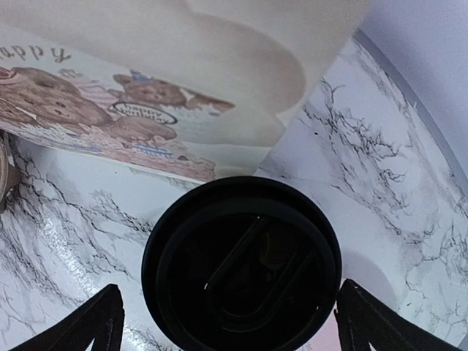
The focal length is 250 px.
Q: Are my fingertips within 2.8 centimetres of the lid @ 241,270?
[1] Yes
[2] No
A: 1
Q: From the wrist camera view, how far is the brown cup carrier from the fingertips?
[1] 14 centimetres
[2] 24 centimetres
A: 2
